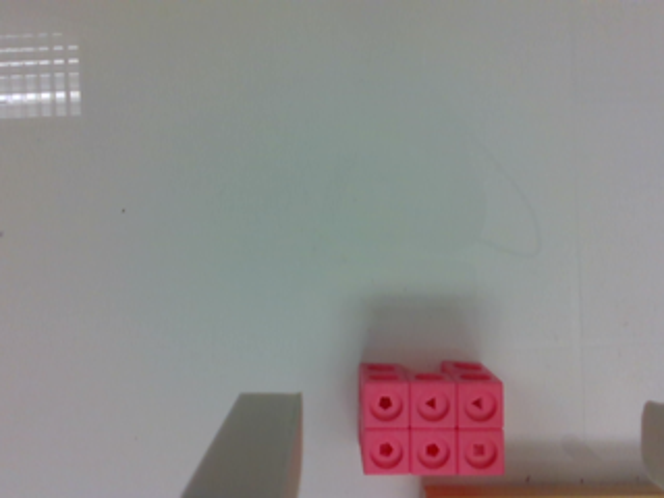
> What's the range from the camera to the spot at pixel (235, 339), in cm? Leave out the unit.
30.2
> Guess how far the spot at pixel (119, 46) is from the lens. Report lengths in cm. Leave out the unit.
29.7
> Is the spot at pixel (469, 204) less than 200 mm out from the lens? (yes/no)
no
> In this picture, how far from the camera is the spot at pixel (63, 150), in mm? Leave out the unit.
298
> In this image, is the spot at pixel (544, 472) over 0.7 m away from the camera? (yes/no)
no
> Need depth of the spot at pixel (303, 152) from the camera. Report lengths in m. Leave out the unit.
0.299
